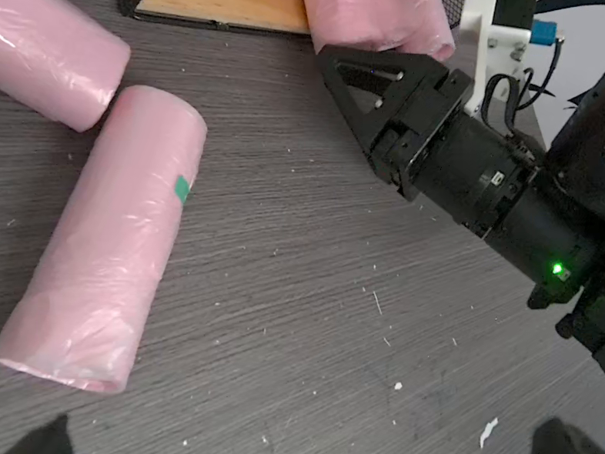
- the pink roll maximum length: 0.134 m
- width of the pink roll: 0.052 m
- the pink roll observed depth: 0.230 m
